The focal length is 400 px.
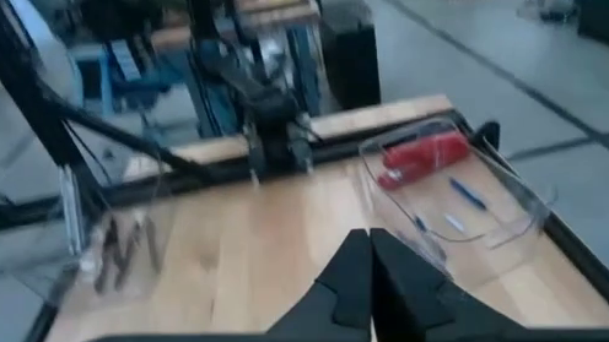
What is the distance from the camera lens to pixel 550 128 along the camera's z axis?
2.098 metres

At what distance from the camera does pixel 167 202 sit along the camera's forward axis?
766 millimetres

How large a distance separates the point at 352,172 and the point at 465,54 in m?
2.758

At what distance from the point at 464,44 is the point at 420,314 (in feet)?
11.761

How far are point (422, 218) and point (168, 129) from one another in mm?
2035

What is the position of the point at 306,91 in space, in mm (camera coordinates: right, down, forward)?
(14, -417, 2108)

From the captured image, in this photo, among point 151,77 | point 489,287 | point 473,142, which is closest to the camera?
point 489,287

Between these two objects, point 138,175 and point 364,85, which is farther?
point 364,85

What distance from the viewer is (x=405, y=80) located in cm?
284.1

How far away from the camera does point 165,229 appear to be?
2.331ft

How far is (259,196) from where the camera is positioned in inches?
29.05

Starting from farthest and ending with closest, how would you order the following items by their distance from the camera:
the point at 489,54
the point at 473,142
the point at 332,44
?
the point at 489,54 → the point at 332,44 → the point at 473,142

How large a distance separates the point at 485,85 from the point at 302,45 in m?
1.394

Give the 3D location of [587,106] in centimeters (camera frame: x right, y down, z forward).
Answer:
(165.3, -38.2, 220.2)

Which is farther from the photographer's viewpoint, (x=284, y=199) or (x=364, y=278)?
(x=284, y=199)

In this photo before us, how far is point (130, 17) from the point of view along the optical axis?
1861mm

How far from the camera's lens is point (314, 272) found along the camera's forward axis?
1.864 ft

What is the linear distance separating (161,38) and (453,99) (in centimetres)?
173.3

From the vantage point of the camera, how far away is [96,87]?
6.515ft

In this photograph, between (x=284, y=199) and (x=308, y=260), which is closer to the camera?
(x=308, y=260)

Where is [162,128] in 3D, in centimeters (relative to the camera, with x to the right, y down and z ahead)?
(-81.9, -25.0, 240.3)

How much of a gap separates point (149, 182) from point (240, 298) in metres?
0.364

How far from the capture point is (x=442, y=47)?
3239mm
